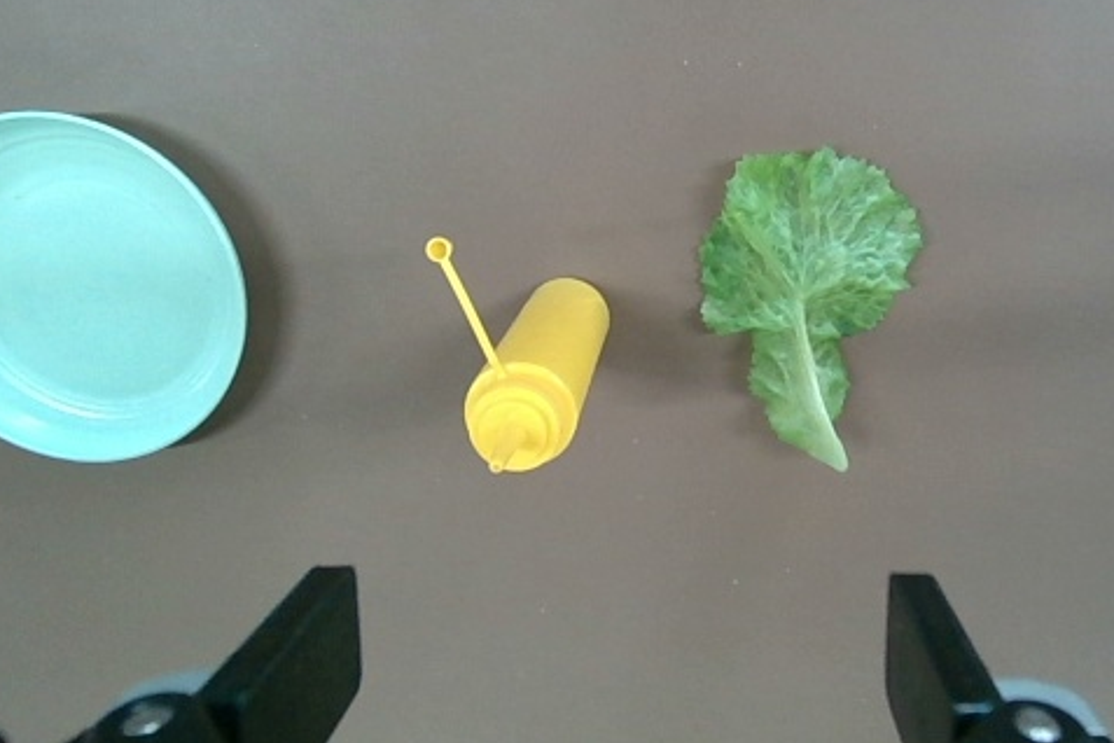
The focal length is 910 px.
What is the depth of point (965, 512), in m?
0.538
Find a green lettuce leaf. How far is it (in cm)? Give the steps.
Position in the image: (811, 248)
Edge pixels: (759, 398), (841, 157)
Size in pixels = √((841 - 759)² + (398 - 157)²) = 255 px
Real size ≈ 13.9 cm
Depth = focal length × real size / size in pixels = 910 × 13.9 / 255 = 49.6 cm
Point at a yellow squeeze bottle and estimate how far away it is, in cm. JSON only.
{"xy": [526, 400], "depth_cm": 36.5}
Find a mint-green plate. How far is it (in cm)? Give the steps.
Position in the image: (89, 274)
Edge pixels: (92, 122), (92, 461)
Size in pixels = 461 - 122 = 339 px
Real size ≈ 19.5 cm
Depth = focal length × real size / size in pixels = 910 × 19.5 / 339 = 52.3 cm
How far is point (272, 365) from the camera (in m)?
0.524
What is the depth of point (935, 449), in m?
0.529
